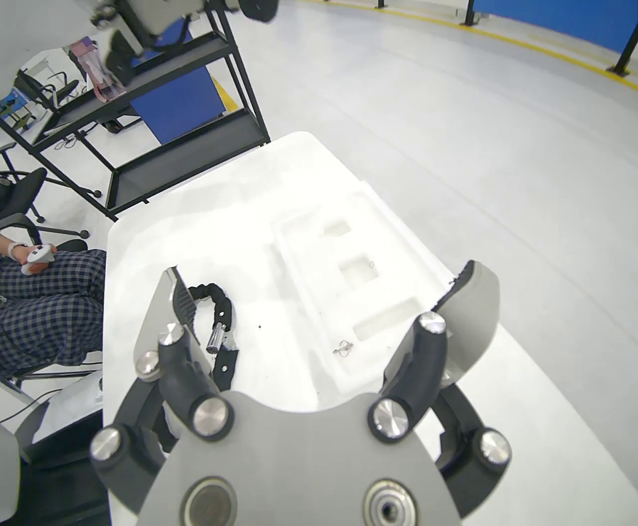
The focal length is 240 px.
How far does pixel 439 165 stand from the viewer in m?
1.29

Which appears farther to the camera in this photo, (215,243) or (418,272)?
(215,243)

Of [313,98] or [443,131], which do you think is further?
[313,98]

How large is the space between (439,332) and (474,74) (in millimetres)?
2484

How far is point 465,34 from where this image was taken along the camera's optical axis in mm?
2139

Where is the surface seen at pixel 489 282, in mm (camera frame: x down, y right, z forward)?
(12, 66, 83)

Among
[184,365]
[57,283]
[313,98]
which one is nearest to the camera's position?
[184,365]

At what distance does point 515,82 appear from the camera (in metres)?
1.57

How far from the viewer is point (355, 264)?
38.0 centimetres

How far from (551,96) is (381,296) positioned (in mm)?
2202

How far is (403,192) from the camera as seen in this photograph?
123.4cm

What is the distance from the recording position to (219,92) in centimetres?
215.5

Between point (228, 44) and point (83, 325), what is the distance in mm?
997

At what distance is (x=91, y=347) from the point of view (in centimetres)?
66.9

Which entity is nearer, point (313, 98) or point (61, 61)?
point (313, 98)

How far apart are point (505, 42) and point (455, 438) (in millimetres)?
3223

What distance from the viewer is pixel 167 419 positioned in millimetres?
337

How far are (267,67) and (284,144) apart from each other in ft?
8.37

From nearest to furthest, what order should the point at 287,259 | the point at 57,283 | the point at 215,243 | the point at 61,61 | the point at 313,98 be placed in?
the point at 287,259 < the point at 215,243 < the point at 57,283 < the point at 313,98 < the point at 61,61

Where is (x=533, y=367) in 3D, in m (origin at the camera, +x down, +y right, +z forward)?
(0.152, 0.290, 0.276)

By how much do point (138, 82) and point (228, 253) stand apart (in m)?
0.88

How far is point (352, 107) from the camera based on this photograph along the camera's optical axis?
1752 millimetres

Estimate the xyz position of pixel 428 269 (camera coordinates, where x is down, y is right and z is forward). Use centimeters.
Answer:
(2.9, 17.6, 34.5)
